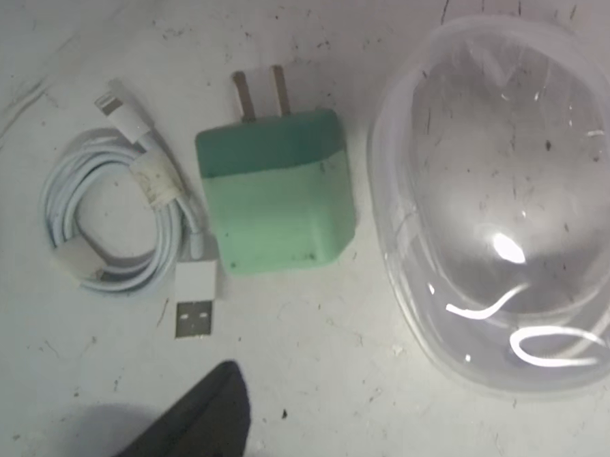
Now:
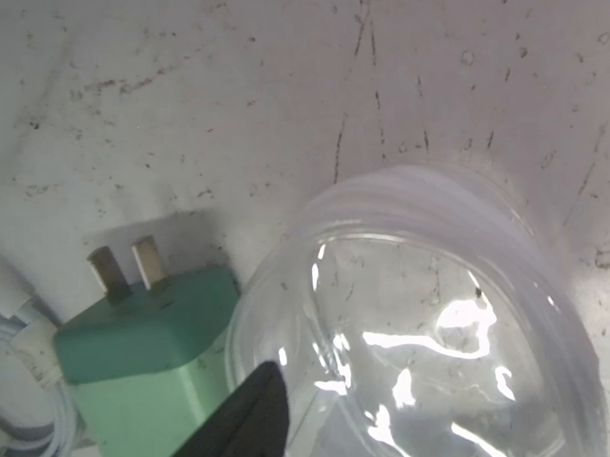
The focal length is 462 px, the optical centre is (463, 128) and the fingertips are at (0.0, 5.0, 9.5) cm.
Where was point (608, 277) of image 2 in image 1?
out of view
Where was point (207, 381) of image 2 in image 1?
[324, 184]
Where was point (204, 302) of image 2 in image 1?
[322, 126]
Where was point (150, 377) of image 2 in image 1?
[280, 172]
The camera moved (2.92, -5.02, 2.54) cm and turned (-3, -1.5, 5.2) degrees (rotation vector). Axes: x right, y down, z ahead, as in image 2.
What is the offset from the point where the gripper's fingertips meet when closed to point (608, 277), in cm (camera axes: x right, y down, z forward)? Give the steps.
In image 1: out of view, so can't triangulate
Depth ~ 12.9 cm
Right of the camera ~ 4.1 cm
Down from the camera ~ 3.9 cm
From the fingertips = (right, down, depth) - fingertips = (4.1, 3.9, 12.9) - (0.0, 5.0, 9.5) = (4.1, -1.1, 3.4) cm
Between the fingers? no
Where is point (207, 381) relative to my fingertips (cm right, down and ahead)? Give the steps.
In image 1: (324, 184)
Lens distortion: small
Corrected for the turn = (324, 184) rotated by (3, 1.5, -5.2) degrees = (342, 171)
Disparity in y = 171 - 381 = -210 px
Pixels from centre = 171 - 128 = 43 px
Depth = (focal length * move down - pixels from centre * move ahead) / disparity = (462 * (-5.02) - 43 * 2.54) / (-210) = (-2319.24 - 109.22) / (-210) = -2428.46 / (-210) = 11.6 cm
Right of the camera ~ -6.4 cm
Down from the camera ~ 6.0 cm
From the fingertips = (right, down, depth) - fingertips = (-6.4, 6.0, 11.6) - (0.0, 5.0, 9.5) = (-6.4, 1.0, 2.1) cm
Between the fingers? no
